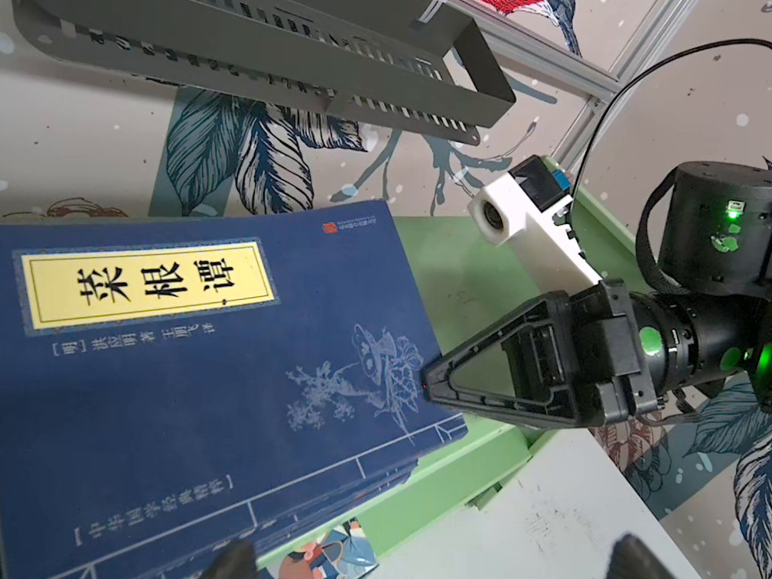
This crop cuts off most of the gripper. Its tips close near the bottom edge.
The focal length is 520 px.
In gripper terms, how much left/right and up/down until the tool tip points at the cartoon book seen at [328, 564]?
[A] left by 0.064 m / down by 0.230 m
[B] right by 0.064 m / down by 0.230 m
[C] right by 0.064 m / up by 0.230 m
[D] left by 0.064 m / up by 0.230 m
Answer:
A
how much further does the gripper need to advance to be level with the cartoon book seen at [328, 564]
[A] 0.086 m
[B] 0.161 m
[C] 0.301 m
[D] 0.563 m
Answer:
B
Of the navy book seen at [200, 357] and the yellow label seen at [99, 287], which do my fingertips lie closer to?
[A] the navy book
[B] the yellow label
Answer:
A
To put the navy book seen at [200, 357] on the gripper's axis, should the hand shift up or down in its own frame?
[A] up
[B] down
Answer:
B
